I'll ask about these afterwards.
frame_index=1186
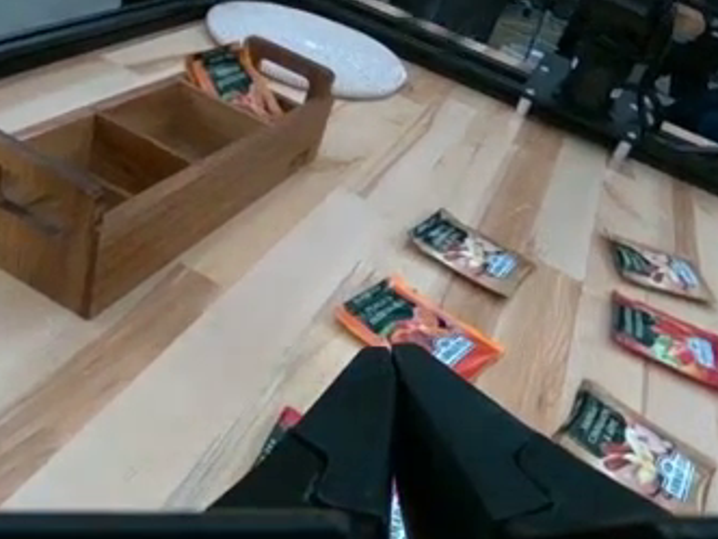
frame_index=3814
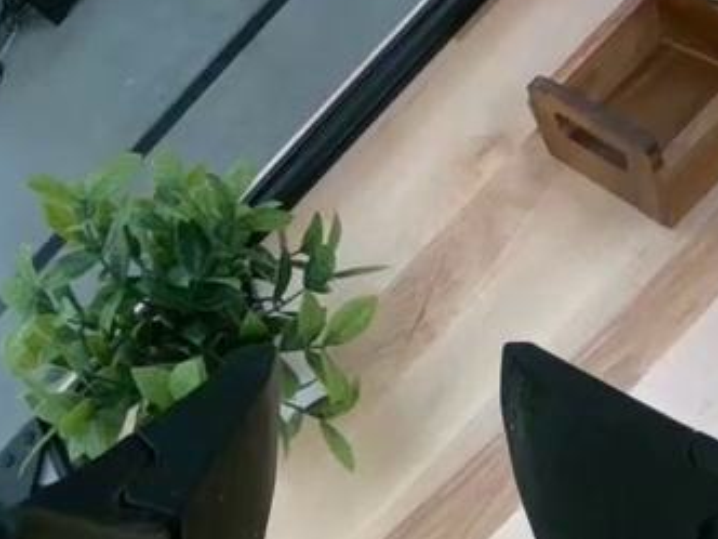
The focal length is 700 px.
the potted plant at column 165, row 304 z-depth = 29.9 centimeters
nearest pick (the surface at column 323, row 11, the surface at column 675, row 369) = the surface at column 675, row 369
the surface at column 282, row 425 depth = 31.1 centimeters
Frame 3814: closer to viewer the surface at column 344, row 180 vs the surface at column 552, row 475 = the surface at column 552, row 475
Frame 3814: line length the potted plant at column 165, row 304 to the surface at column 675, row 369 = 22.3 centimeters
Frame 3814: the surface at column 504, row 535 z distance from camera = 31.2 centimeters
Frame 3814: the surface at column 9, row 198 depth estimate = 224.3 centimeters
